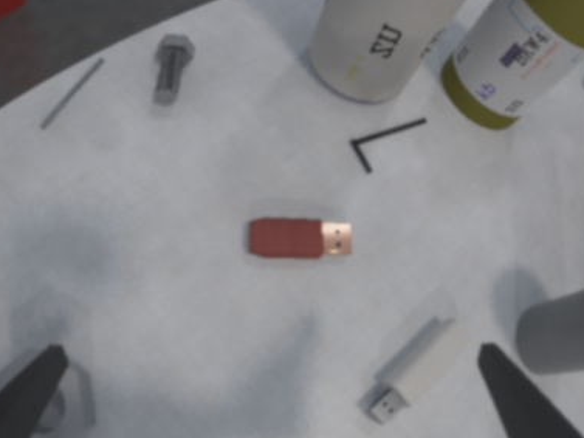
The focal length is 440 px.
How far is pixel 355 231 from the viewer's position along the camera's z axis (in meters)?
0.179

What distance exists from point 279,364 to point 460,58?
17.1cm

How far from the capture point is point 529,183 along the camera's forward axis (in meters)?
0.211

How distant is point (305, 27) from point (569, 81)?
0.637 feet

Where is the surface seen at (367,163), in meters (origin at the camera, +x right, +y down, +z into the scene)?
(0.033, -0.025, 0.189)

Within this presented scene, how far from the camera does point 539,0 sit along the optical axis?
0.474 feet

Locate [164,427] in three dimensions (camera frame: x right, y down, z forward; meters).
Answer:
(-0.045, 0.073, 0.137)

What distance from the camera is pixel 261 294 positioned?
0.162 m

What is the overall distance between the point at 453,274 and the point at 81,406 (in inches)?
6.12

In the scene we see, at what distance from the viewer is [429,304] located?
0.174 meters

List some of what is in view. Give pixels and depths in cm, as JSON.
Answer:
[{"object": "USB stick", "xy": [298, 239], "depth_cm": 16.4}, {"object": "nut", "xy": [75, 404], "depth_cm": 11.9}, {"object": "bolt", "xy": [172, 59], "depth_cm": 17.7}, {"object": "hex key", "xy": [380, 135], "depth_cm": 19.6}]

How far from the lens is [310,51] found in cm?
19.9

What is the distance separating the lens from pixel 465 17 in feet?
0.825

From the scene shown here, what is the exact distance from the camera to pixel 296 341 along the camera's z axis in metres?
0.158
